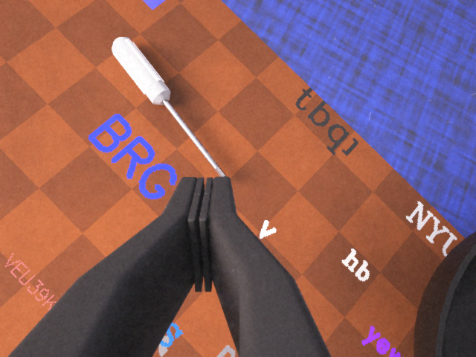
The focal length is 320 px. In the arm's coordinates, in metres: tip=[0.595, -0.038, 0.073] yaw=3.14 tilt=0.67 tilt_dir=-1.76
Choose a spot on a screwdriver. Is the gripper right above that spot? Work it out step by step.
Screwdriver: pixel (153, 87)
Spot straight below the gripper: (200, 224)
Offset right in the picture ≈ -0.027 m
Offset up in the picture ≈ 0.077 m
Picture right, in the arm's axes = (cos(yaw), sin(yaw)) = (cos(3.14), sin(3.14)) = (-1.000, 0.002)
Picture up, in the arm's axes = (-sin(yaw), cos(yaw)) = (-0.002, -1.000)
Move = offset right × picture right + offset up × picture up = -0.027 × (-1.000, 0.002) + 0.077 × (-0.002, -1.000) = (0.027, -0.077) m
Goal = tip + move = (0.595, -0.038) + (0.027, -0.077) = (0.622, -0.115) m
Distance to move = √(0.027² + (-0.077)²) = 0.082 m
Lined up (within 0.02 m)? 0.082 ≥ 0.02, so no
